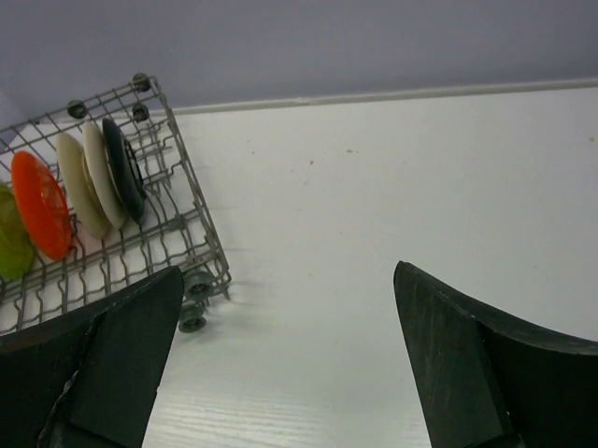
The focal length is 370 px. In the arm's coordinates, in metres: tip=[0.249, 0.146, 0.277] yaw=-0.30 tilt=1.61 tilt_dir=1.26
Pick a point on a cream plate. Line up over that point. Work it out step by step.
Cream plate: pixel (81, 195)
Where the gripper would land: (352, 430)
Gap right in the picture: about -0.292 m
Gap up in the picture: about 0.243 m
Picture right, in the arm's axes = (cos(yaw), sin(yaw)) = (cos(-0.30), sin(-0.30)) = (0.955, -0.296)
Picture up, in the arm's axes = (-sin(yaw), cos(yaw)) = (0.296, 0.955)
Move = gap right * picture right + gap up * picture up = -0.292 * (0.955, -0.296) + 0.243 * (0.296, 0.955) = (-0.207, 0.318) m
Target = tip + move = (0.249, 0.146) + (-0.207, 0.318) = (0.042, 0.464) m
Length of the move = sqrt((-0.207)^2 + 0.318^2) = 0.379 m
Lined up already (within 0.02 m)? 0.379 >= 0.02, so no
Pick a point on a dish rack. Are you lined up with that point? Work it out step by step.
Dish rack: pixel (177, 235)
Where the gripper would land: (352, 430)
Gap right in the picture: about -0.217 m
Gap up in the picture: about 0.252 m
Picture right, in the arm's axes = (cos(yaw), sin(yaw)) = (cos(-0.30), sin(-0.30)) = (0.955, -0.296)
Picture up, in the arm's axes = (-sin(yaw), cos(yaw)) = (0.296, 0.955)
Move = gap right * picture right + gap up * picture up = -0.217 * (0.955, -0.296) + 0.252 * (0.296, 0.955) = (-0.133, 0.305) m
Target = tip + move = (0.249, 0.146) + (-0.133, 0.305) = (0.116, 0.451) m
Length of the move = sqrt((-0.133)^2 + 0.305^2) = 0.333 m
Lined up (within 0.02 m)? 0.333 >= 0.02, so no
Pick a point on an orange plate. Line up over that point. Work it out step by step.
Orange plate: pixel (38, 193)
Where the gripper would land: (352, 430)
Gap right in the picture: about -0.342 m
Gap up in the picture: about 0.243 m
Picture right, in the arm's axes = (cos(yaw), sin(yaw)) = (cos(-0.30), sin(-0.30)) = (0.955, -0.296)
Picture up, in the arm's axes = (-sin(yaw), cos(yaw)) = (0.296, 0.955)
Move = gap right * picture right + gap up * picture up = -0.342 * (0.955, -0.296) + 0.243 * (0.296, 0.955) = (-0.255, 0.333) m
Target = tip + move = (0.249, 0.146) + (-0.255, 0.333) = (-0.006, 0.479) m
Length of the move = sqrt((-0.255)^2 + 0.333^2) = 0.419 m
Lined up already (within 0.02 m)? 0.419 >= 0.02, so no
